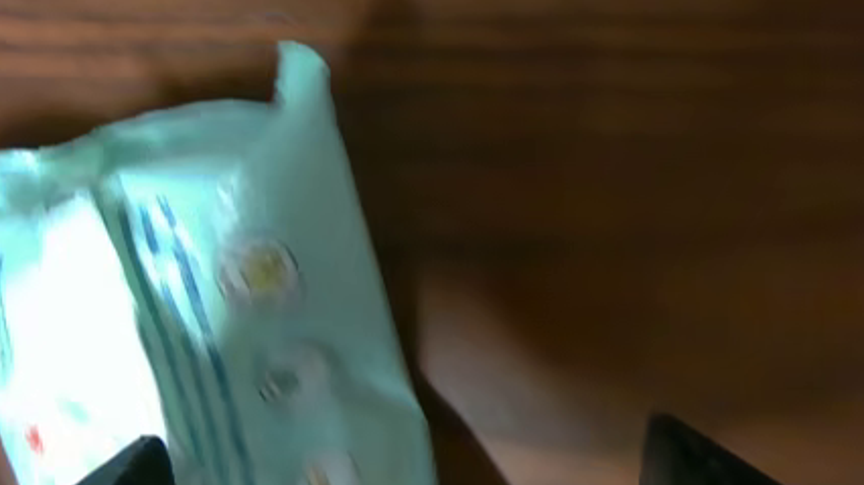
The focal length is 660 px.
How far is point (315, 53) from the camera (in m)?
0.116
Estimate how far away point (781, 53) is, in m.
0.107
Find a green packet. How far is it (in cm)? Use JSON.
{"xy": [155, 264], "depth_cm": 10.2}
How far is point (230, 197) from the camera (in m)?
0.101
